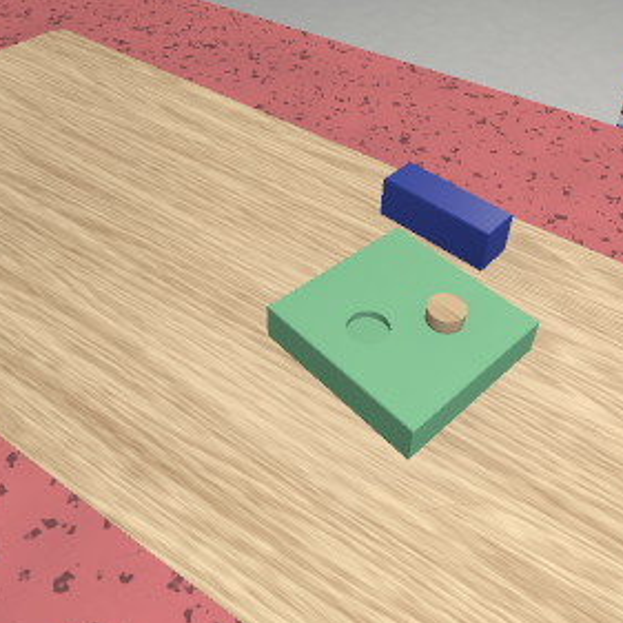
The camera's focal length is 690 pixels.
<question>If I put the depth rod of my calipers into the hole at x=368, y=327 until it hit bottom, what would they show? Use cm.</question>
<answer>0.4</answer>
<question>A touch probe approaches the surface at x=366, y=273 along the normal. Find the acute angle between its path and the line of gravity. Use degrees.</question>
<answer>0</answer>
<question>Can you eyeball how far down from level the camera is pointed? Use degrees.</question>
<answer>47</answer>
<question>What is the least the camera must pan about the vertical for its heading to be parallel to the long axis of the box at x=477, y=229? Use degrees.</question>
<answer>47</answer>
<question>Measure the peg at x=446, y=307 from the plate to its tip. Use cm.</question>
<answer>0.7</answer>
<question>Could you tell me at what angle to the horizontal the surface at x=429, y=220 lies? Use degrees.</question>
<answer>90</answer>
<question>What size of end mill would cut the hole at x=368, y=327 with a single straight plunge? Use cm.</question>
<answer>1.8</answer>
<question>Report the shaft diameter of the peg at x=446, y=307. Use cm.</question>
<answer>1.6</answer>
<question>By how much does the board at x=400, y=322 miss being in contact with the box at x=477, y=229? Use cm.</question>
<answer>1.8</answer>
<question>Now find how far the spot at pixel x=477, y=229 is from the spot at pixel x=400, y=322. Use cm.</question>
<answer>6.5</answer>
